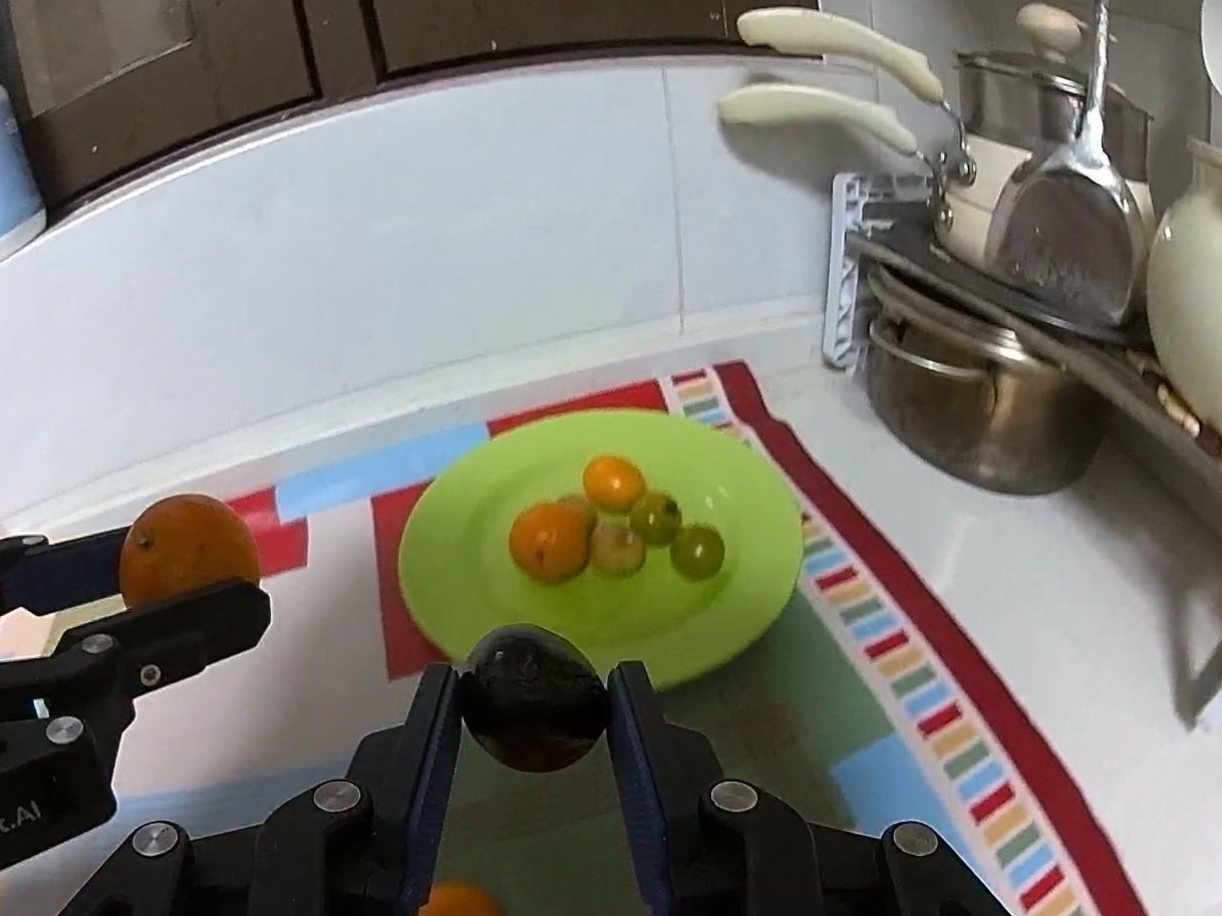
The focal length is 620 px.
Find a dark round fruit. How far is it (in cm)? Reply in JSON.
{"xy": [532, 699], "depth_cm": 11.0}
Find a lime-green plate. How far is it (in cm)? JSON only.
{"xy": [465, 586], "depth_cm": 32.5}
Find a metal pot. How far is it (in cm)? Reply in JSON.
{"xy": [1005, 450], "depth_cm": 30.2}
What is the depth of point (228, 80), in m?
0.305
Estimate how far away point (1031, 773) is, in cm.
19.1
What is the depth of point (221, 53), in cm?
29.1
